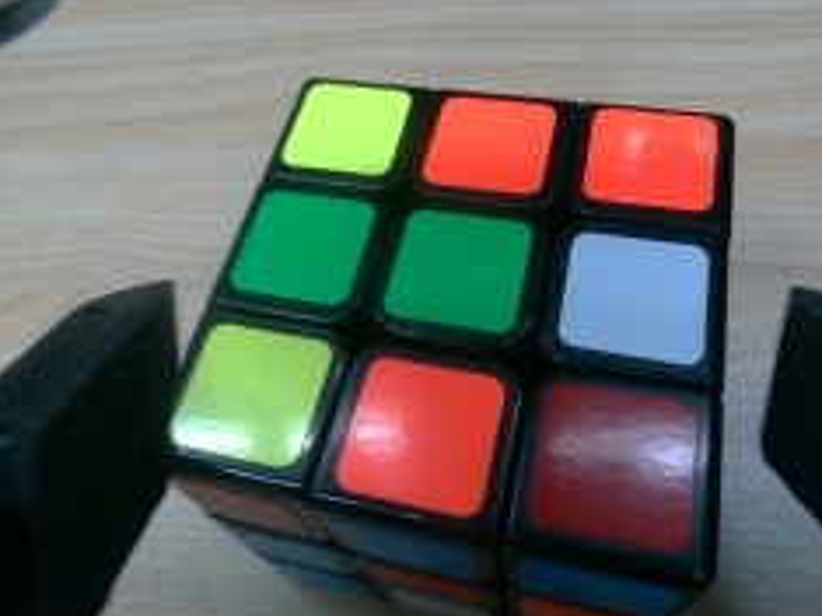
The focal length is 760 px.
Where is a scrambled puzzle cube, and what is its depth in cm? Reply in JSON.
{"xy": [445, 418], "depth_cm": 7.5}
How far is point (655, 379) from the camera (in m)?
0.07
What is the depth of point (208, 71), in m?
0.19
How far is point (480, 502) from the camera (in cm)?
7.1
